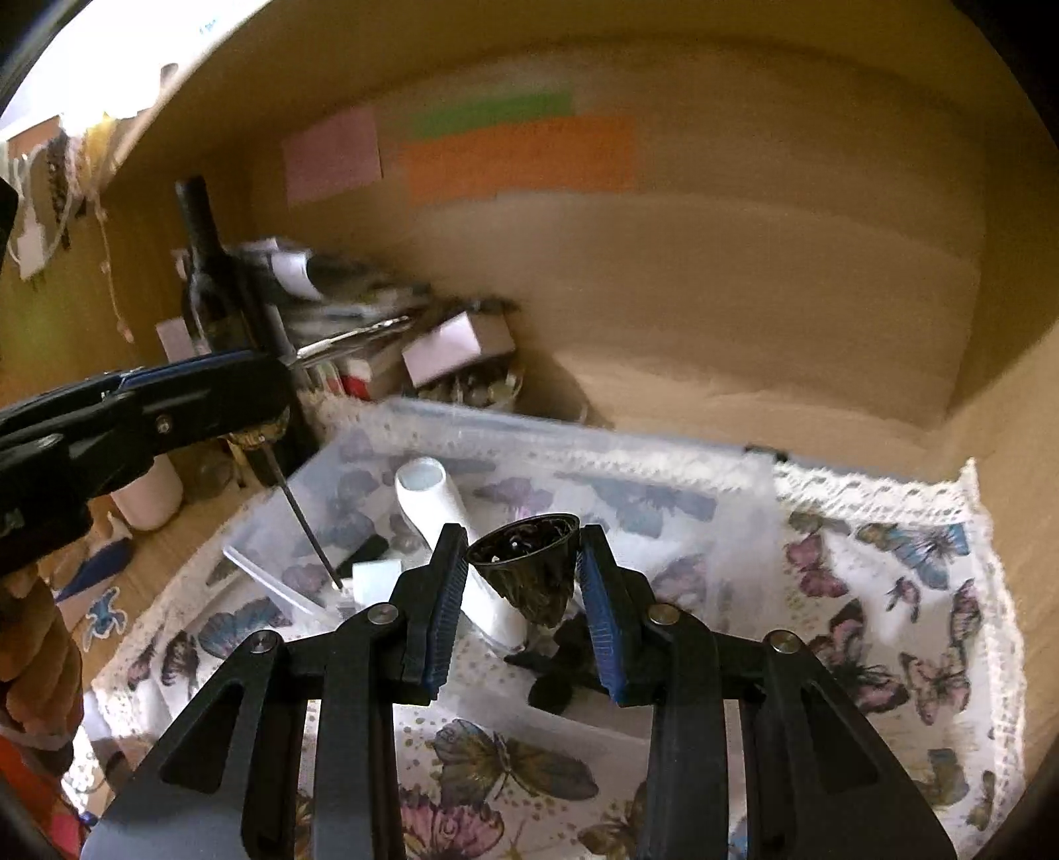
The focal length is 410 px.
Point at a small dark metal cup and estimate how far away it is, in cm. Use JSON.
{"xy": [527, 559], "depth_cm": 10.6}
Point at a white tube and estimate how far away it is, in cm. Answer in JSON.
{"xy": [428, 497], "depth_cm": 24.9}
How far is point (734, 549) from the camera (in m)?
0.233
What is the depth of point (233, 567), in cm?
24.7
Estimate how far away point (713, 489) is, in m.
0.276
